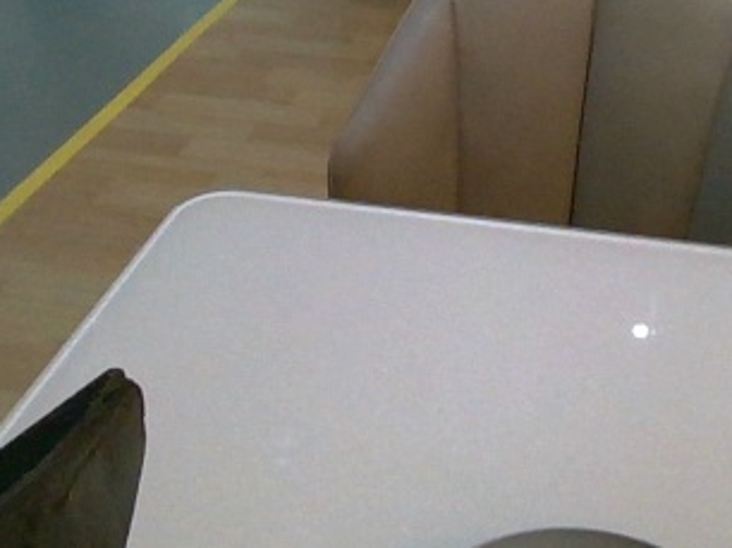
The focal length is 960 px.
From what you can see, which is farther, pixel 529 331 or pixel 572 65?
pixel 572 65

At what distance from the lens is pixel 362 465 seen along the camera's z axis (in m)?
0.592

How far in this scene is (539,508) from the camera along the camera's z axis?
0.555 meters

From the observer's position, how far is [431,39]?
2.842 ft

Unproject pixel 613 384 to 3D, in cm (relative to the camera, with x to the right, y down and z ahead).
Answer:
(17.1, 7.5, 65.3)

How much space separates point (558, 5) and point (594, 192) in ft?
0.615

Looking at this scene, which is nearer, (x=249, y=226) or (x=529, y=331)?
(x=529, y=331)

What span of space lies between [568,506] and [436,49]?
1.526 ft

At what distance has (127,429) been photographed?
9.9 cm

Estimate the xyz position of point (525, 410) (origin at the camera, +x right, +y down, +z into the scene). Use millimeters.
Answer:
(106, 90, 633)

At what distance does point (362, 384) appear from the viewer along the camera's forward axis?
66.0 centimetres

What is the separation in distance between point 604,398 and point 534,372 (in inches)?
2.06

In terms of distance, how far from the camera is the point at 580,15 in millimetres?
863

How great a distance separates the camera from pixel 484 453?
0.598 m

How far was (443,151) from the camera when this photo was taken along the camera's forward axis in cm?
90.3

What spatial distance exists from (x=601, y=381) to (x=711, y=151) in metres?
0.334

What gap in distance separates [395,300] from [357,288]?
0.111 ft

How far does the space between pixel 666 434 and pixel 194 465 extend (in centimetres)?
29.7

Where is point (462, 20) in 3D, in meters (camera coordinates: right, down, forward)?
(0.090, -0.234, 0.865)

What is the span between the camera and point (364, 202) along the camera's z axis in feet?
2.937
